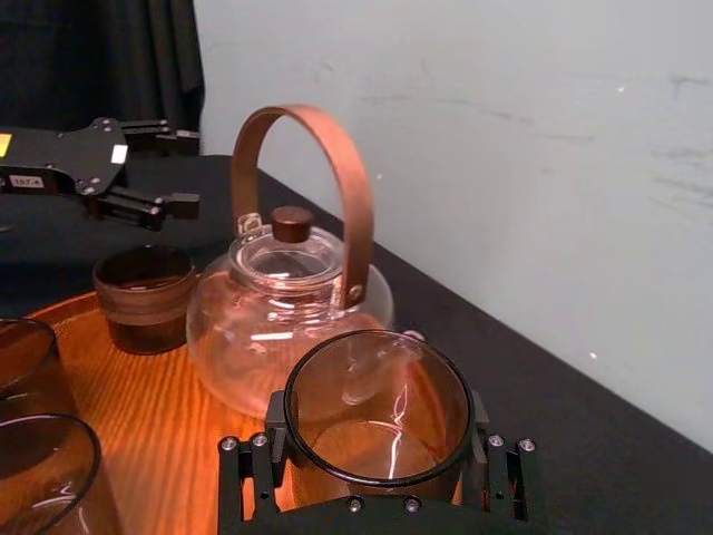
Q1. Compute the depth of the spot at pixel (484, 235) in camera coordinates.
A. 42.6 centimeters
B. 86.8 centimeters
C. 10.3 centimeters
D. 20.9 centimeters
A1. A. 42.6 centimeters

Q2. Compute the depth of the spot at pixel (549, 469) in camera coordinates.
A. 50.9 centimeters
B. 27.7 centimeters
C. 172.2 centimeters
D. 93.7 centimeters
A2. B. 27.7 centimeters

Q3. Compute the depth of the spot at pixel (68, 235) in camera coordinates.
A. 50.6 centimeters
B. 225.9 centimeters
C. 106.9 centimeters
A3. A. 50.6 centimeters

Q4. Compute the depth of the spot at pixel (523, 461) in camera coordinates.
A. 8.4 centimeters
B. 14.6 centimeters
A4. B. 14.6 centimeters

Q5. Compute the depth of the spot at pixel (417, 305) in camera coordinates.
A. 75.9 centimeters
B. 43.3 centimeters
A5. B. 43.3 centimeters

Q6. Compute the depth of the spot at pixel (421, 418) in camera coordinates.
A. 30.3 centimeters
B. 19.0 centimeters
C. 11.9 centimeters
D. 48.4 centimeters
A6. B. 19.0 centimeters

